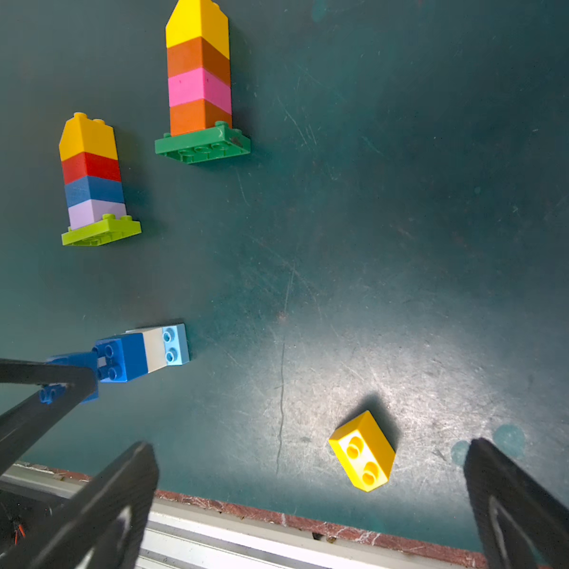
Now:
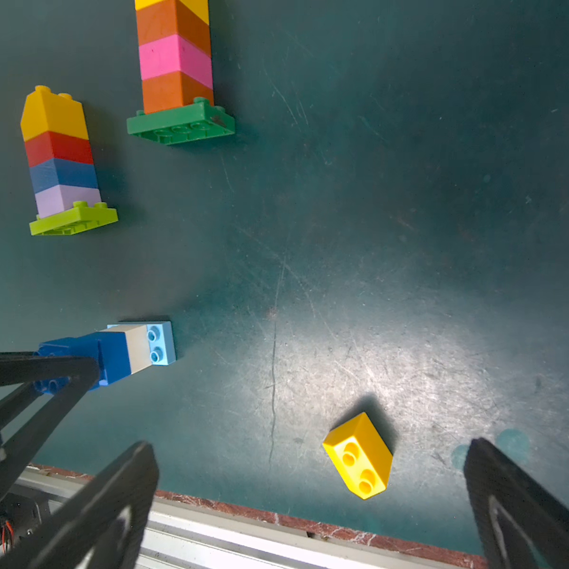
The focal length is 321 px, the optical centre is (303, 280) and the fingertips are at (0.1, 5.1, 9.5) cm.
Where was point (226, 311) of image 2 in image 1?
[239, 315]
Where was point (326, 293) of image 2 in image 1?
[332, 297]
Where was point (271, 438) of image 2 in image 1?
[279, 438]
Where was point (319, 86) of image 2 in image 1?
[326, 111]
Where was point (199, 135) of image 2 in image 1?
[218, 155]
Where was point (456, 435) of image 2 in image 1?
[455, 432]
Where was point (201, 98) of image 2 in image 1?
[222, 122]
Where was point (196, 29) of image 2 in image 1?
[218, 63]
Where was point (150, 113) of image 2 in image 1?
[176, 135]
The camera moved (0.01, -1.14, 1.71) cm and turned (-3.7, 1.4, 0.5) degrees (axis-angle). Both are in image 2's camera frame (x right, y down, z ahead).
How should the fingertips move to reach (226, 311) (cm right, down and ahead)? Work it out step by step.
Same point in image 1: (239, 315)
Lens distortion: small
With the camera's turn undone = (239, 315) rotated by (3.7, -1.4, -0.5) degrees = (231, 295)
Disparity in y = 295 - 311 = -16 px
Pixels from centre = 295 - 280 = 15 px
Depth = (focal length · move down - pixels from centre · move ahead) / disparity = (321 · (-1.14) - 15 · 1.71) / (-16) = (-365.94 - 25.65) / (-16) = -391.59 / (-16) = 24.5 cm
Right of the camera ≈ -5.9 cm
Down from the camera ≈ 2.2 cm
Offset = (right, down, depth) - fingertips = (-5.9, 2.2, 24.5) - (0.1, 5.1, 9.5) = (-6.0, -2.9, 15.0) cm
Between the fingers? no
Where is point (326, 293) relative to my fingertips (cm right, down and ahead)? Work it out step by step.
Same point in image 1: (332, 297)
Lens distortion: small
With the camera's turn undone = (332, 297) rotated by (3.7, -1.4, -0.5) degrees = (324, 276)
Disparity in y = 276 - 293 = -17 px
Pixels from centre = 276 - 280 = -4 px
Depth = (focal length · move down - pixels from centre · move ahead) / disparity = (321 · (-1.14) - (-4) · 1.71) / (-17) = (-365.94 - (-6.84)) / (-17) = -359.1 / (-17) = 21.1 cm
Right of the camera = (x - centre x) · depth / focal length = (326 - 303) · 21.1 / 321 = 1.5 cm
Down from the camera = (y - centre y) · depth / focal length = (293 - 280) · 21.1 / 321 = 0.9 cm
Offset = (right, down, depth) - fingertips = (1.5, 0.9, 21.1) - (0.1, 5.1, 9.5) = (1.4, -4.2, 11.6) cm
Between the fingers? no
